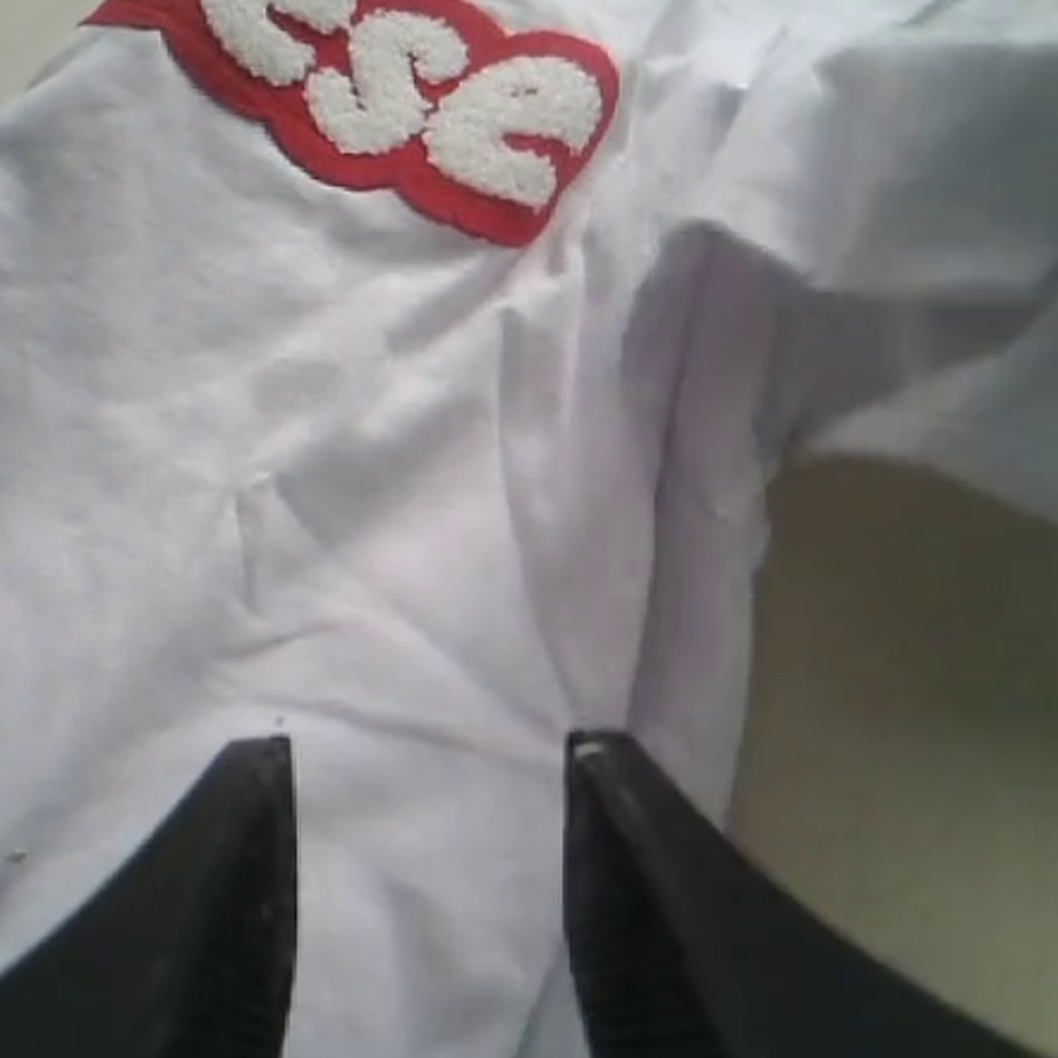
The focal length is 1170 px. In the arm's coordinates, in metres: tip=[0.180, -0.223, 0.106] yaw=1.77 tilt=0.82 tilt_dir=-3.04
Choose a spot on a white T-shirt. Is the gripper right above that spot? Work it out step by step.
White T-shirt: pixel (333, 379)
Spot straight below the gripper: (363, 947)
Offset right in the image ≈ -0.010 m
Offset up in the image ≈ 0.120 m
Image right, in the arm's axes = (cos(yaw), sin(yaw)) = (cos(1.77), sin(1.77)) = (-0.198, 0.980)
Image up, in the arm's axes = (-sin(yaw), cos(yaw)) = (-0.980, -0.198)
Move = offset right × image right + offset up × image up = -0.010 × (-0.198, 0.980) + 0.120 × (-0.980, -0.198) = (-0.116, -0.034) m
Target = tip + move = (0.180, -0.223) + (-0.116, -0.034) = (0.064, -0.257) m
Length of the move = √((-0.116)² + (-0.034)²) = 0.121 m
Lined up (within 0.02 m)? 0.121 ≥ 0.02, so no
